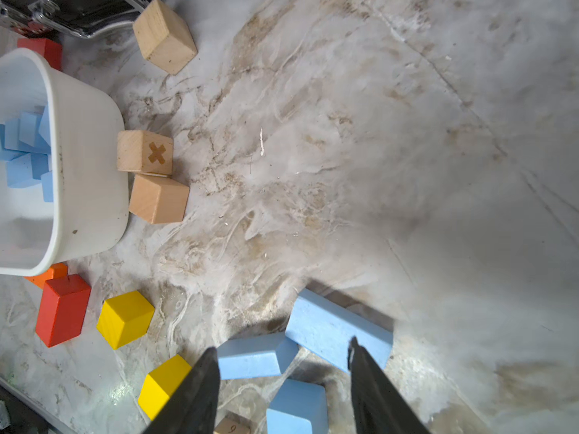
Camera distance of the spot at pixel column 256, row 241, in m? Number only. 0.192
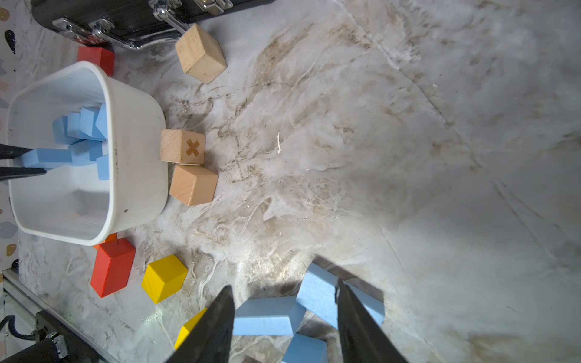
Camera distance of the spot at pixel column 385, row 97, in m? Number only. 0.148
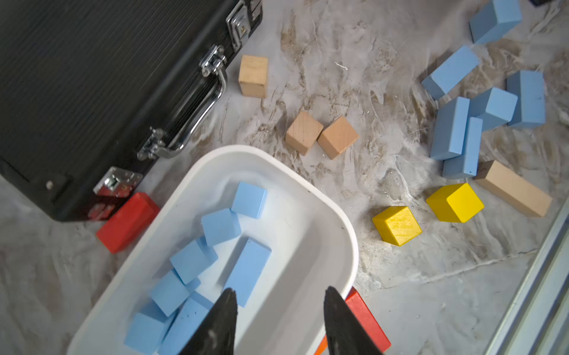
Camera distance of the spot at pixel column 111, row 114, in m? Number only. 0.178
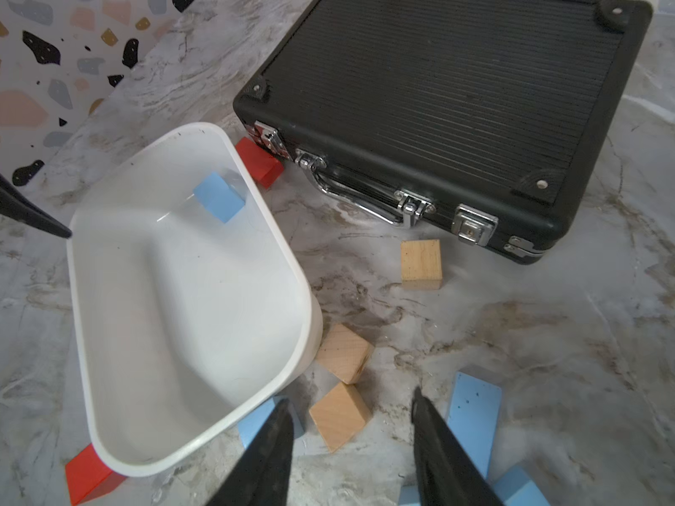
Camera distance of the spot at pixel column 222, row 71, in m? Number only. 0.404
